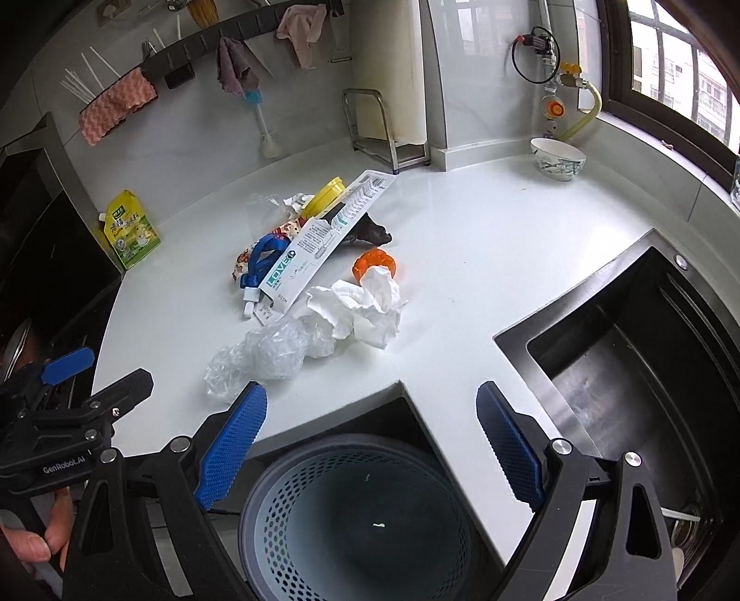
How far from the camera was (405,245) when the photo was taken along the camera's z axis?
352 millimetres

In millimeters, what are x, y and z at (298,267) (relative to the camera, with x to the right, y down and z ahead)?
(-82, -54, 311)

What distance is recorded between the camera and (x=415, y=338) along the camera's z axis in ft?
0.874

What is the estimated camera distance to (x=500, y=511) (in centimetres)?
15.8

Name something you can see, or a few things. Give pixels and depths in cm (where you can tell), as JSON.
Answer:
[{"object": "black sink", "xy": [638, 360]}, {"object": "orange cap", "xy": [372, 260]}, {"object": "crumpled clear plastic bag", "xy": [264, 351]}, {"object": "grey perforated bin", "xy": [356, 522], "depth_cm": 40.1}, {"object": "bowl", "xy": [557, 160], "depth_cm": 36.8}]

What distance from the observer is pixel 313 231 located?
31.8cm

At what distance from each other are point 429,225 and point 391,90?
0.251m

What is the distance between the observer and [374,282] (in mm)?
254

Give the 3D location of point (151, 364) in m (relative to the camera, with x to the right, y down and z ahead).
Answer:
(-0.308, 0.069, 0.306)

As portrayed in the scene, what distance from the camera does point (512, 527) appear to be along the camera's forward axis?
0.481ft

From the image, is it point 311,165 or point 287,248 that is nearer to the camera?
point 287,248

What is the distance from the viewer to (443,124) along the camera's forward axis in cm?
41.3

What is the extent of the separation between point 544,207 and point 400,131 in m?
0.266

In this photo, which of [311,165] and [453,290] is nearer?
[453,290]

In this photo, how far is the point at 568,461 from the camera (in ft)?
0.198

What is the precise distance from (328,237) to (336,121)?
1.470 feet

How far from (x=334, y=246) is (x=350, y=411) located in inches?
6.94

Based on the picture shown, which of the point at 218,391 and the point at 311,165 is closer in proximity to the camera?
the point at 218,391
